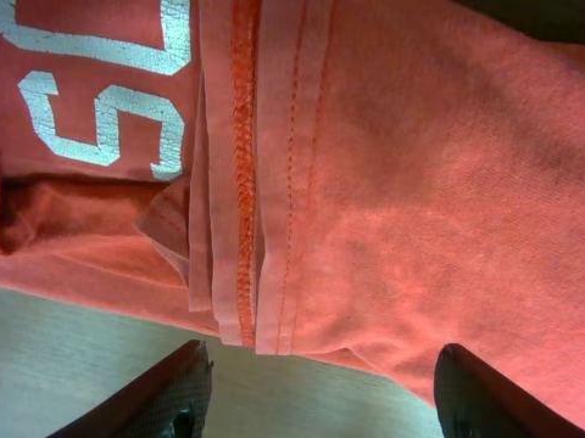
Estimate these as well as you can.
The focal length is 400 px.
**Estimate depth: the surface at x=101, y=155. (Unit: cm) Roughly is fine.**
16 cm.

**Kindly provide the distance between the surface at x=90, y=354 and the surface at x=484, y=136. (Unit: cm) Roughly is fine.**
24 cm.

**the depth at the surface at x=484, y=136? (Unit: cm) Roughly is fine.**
13 cm.

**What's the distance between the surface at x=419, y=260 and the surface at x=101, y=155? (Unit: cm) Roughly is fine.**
13 cm.

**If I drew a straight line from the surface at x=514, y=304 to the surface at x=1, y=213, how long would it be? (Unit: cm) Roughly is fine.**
22 cm.

